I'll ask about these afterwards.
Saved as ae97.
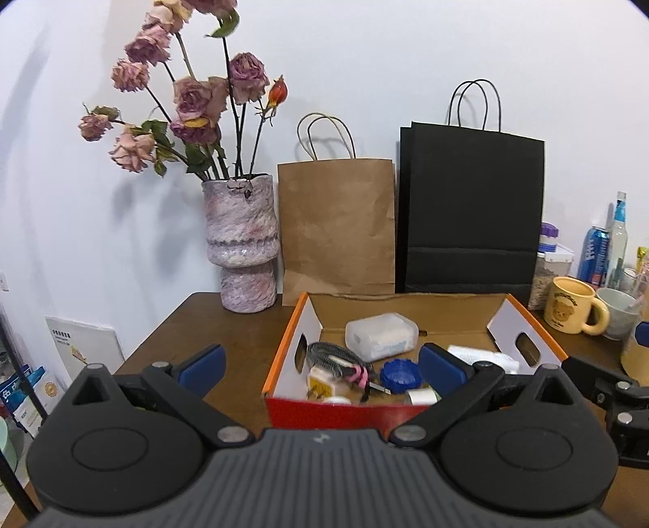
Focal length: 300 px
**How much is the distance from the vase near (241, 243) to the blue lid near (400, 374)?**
32.1 centimeters

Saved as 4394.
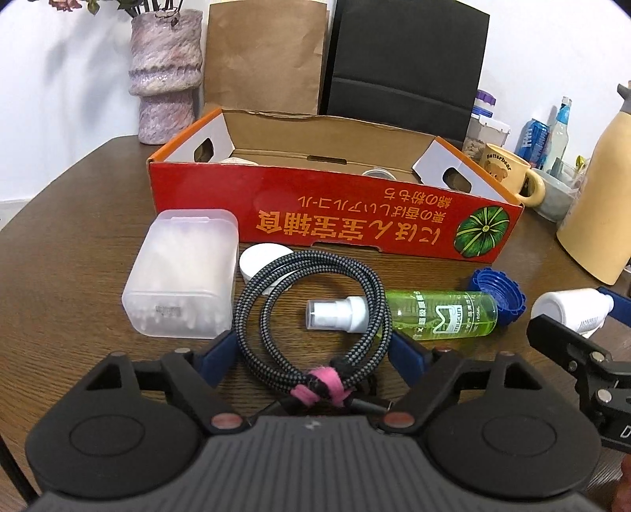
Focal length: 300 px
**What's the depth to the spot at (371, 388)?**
15.0 centimeters

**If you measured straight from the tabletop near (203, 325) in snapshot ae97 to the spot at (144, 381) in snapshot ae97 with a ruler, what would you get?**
46.4 centimeters

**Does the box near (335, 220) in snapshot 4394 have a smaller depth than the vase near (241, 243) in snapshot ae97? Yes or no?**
yes

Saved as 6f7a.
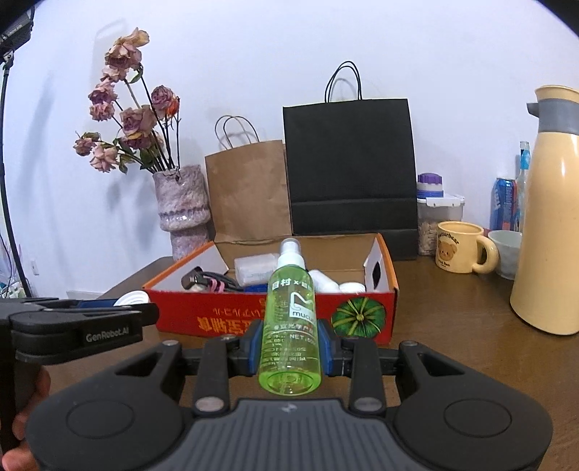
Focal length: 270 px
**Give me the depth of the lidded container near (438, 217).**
49.5 centimeters

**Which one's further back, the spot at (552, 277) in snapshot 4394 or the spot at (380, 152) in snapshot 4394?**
the spot at (380, 152) in snapshot 4394

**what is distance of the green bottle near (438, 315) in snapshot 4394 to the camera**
16.9 centimeters

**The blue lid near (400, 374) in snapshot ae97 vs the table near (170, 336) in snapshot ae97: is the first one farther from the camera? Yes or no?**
no

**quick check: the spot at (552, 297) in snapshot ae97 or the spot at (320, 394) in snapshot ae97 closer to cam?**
the spot at (320, 394) in snapshot ae97

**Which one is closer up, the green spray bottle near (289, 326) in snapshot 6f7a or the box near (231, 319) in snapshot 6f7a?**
the green spray bottle

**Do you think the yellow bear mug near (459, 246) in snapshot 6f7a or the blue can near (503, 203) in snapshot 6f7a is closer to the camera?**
the yellow bear mug

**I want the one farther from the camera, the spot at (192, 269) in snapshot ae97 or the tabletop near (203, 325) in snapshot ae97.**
the spot at (192, 269) in snapshot ae97

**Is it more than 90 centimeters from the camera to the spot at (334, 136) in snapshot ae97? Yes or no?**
no

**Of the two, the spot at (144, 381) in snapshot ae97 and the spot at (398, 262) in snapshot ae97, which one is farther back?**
the spot at (398, 262) in snapshot ae97

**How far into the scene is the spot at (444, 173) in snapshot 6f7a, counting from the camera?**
55.8 centimeters

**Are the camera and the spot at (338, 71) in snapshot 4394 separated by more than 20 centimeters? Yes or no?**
yes

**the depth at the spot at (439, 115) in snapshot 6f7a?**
50.7 centimeters

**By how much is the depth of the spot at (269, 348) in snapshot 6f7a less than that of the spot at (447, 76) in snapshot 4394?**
26.7 centimeters

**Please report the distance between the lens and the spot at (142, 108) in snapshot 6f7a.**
44.8 centimeters

